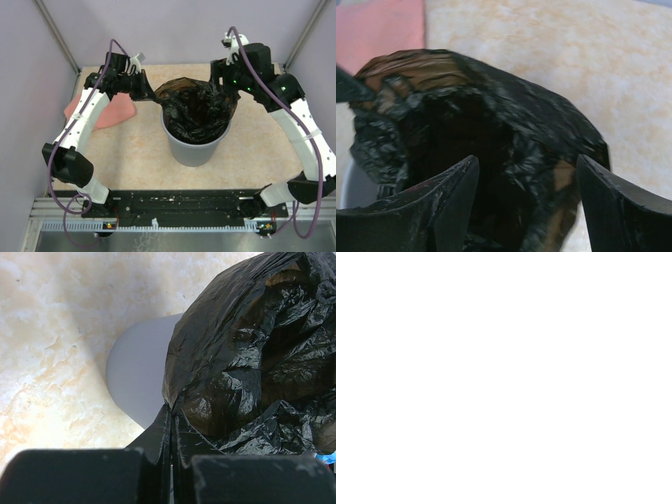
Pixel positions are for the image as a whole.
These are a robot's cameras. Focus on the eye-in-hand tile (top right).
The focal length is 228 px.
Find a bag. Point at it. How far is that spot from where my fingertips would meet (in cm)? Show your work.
Where the fingertips would meet: pixel (527, 158), depth ≈ 14.9 cm
Bag: pixel (469, 121), depth ≈ 27.0 cm
Forward = object depth - fingertip depth = 27.0 - 14.9 = 12.1 cm
Right of the fingertips ≈ -7.3 cm
Down from the fingertips ≈ -2.8 cm
Distance = √(forward² + right² + down²) = √(12.1² + (-7.3)² + (-2.8)²) = 14.4 cm
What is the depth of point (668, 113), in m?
0.502
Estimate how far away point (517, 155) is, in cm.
25.6
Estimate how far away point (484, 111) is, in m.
0.262
